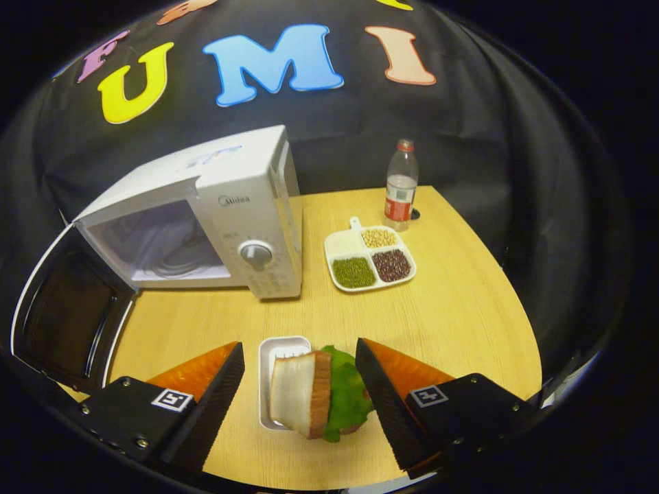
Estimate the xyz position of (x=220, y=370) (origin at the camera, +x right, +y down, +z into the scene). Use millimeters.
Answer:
(-56, 77, 90)

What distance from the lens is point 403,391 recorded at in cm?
7.6

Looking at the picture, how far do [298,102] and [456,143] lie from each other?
1.626ft

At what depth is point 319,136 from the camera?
1.690ft

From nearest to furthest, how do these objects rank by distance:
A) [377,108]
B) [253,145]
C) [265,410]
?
[265,410]
[253,145]
[377,108]

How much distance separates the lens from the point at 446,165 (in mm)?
591

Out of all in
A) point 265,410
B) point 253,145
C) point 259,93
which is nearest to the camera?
point 265,410

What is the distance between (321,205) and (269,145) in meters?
0.31

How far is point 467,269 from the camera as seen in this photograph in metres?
0.37

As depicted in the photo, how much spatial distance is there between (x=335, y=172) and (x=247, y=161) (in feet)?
1.34

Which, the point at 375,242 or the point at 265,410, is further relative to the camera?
the point at 375,242

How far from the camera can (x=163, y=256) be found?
0.38 m

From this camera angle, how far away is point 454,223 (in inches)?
18.95

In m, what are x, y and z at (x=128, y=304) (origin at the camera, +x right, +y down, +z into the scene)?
(-0.442, 0.147, 0.317)

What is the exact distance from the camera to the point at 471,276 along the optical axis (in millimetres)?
354

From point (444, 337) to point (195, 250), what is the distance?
49.5 cm

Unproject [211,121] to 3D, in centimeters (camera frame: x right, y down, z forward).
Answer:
(-29.3, -38.4, 42.4)

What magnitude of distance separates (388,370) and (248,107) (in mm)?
628

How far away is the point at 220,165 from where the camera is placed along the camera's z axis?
0.23m

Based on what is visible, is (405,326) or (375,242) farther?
(375,242)

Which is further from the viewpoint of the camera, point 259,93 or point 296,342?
point 259,93

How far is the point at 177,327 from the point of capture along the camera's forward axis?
30.8 centimetres

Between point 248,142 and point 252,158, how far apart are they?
0.13 meters
